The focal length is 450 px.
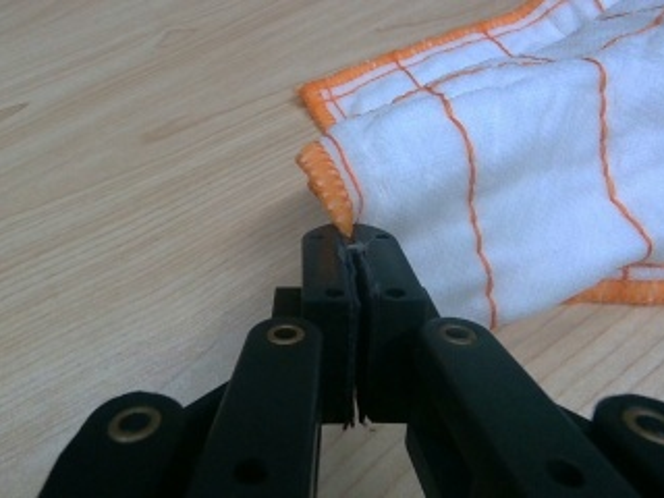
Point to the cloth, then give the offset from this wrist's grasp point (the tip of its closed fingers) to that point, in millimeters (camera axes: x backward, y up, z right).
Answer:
(530,156), offset (-7, 32, 50)

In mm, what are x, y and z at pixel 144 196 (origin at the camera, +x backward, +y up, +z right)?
(-161, 19, -69)

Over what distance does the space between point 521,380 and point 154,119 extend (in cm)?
17.1

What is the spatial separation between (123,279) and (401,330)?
0.340 feet

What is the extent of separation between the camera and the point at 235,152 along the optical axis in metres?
0.171

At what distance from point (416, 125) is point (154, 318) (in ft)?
0.309

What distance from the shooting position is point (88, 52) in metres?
0.208

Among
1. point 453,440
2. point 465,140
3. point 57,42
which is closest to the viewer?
point 453,440

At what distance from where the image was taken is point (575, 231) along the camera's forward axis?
13.2cm

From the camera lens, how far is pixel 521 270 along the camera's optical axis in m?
0.114

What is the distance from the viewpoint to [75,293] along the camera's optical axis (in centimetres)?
14.0

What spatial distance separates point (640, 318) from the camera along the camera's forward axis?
13.4 cm

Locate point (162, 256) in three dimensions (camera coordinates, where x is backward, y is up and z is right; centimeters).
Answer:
(-14.7, -0.2, -5.7)

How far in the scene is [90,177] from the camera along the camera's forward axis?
16.6 centimetres

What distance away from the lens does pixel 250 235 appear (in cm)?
15.1

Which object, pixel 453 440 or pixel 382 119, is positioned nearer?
pixel 453 440

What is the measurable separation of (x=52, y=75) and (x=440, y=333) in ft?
0.706

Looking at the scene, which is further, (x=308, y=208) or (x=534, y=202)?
(x=308, y=208)
